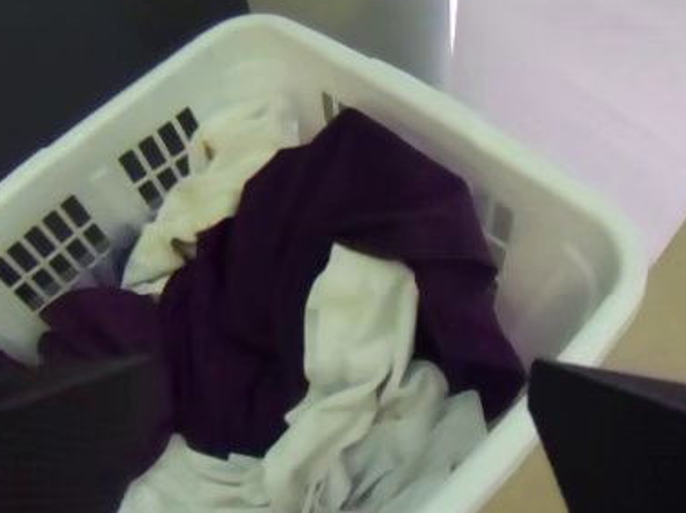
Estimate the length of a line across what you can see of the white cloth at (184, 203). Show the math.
Physical span ≈ 20.5 cm
Opposite edges: (124, 269), (282, 98)
Apparent span = sqrt((282 - 124)^2 + (269 - 98)^2) = 233 px
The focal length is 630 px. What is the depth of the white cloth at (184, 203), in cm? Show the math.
Depth = focal length * physical span / apparent span = 630 * 20.5 / 233 = 55.4 cm
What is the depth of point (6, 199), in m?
0.45
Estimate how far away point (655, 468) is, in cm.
6.7
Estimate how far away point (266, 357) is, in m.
0.45
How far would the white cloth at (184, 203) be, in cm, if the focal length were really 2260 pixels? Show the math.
Depth = focal length * physical span / apparent span = 2260 * 20.5 / 233 = 198.8 cm
